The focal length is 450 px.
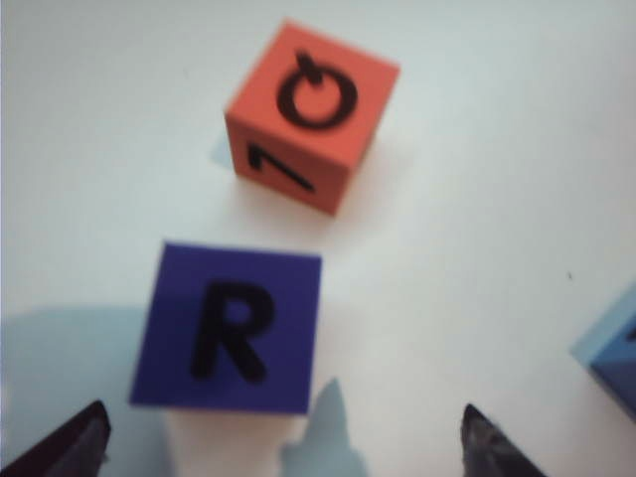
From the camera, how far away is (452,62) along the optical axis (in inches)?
9.66

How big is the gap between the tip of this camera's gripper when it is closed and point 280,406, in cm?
3.5

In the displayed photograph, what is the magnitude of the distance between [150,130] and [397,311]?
5.53 inches

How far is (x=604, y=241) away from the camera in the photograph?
218mm

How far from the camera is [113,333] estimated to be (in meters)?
0.178

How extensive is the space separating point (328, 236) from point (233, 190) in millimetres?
48

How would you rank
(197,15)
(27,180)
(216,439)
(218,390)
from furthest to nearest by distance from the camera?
(197,15) → (27,180) → (216,439) → (218,390)

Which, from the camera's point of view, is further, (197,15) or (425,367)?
(197,15)

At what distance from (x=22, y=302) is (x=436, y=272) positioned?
17.1 cm

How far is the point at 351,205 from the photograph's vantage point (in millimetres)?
209

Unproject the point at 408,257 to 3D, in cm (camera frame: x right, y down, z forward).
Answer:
(3.7, 0.8, 20.4)

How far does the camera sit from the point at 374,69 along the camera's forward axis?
17.5cm

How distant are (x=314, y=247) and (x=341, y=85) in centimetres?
6.9

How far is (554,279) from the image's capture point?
208 millimetres

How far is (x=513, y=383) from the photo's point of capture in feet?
0.625

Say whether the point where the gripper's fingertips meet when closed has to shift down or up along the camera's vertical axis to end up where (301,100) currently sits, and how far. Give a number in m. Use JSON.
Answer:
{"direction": "up", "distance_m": 0.089}

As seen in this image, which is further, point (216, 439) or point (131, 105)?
point (131, 105)

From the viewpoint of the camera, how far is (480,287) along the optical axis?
202 mm

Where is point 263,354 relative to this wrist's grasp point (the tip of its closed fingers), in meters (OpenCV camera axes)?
(-0.009, -0.004, 0.038)

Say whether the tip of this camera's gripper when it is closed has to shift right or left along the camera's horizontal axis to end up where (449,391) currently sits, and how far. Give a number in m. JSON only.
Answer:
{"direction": "right", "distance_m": 0.060}

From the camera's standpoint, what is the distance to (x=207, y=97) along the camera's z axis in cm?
22.1

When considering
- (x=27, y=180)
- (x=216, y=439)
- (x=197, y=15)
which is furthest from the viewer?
(x=197, y=15)

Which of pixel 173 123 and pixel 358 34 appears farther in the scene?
pixel 358 34

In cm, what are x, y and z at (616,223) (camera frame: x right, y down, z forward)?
(14.2, -0.8, 22.2)

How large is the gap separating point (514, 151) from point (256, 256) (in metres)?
0.154

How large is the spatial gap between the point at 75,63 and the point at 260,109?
0.120 m

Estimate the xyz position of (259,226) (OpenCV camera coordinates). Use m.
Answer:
(-0.030, -0.006, 0.201)
